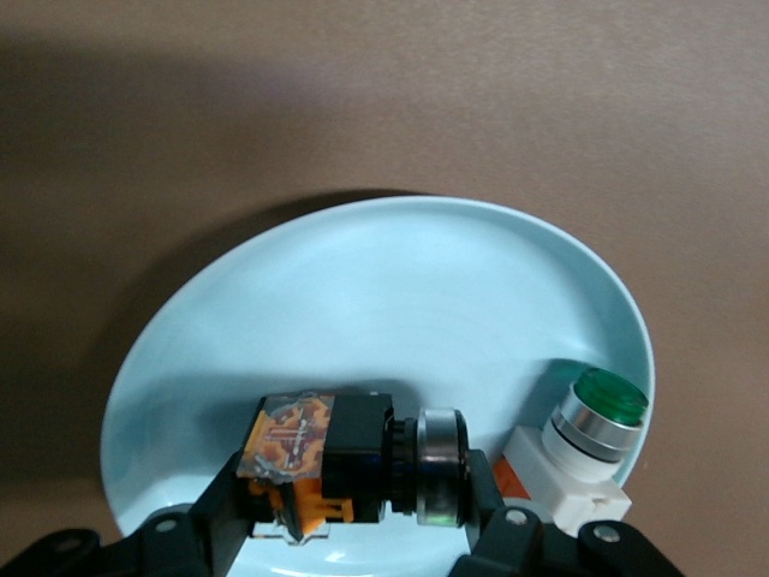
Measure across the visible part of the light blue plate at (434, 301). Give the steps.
True span ≈ 15.4 cm
Edges: (112, 393), (627, 290)
Span in pixels = √((627 - 112)² + (393 - 290)²) = 525 px
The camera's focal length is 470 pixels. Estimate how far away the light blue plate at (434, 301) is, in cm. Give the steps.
Depth = focal length · true span / span in pixels = 470 · 15.4 / 525 = 13.8 cm
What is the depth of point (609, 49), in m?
0.13
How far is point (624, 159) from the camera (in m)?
0.15
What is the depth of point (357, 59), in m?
0.12
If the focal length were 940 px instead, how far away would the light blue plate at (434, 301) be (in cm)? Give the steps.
Depth = focal length · true span / span in pixels = 940 · 15.4 / 525 = 27.6 cm
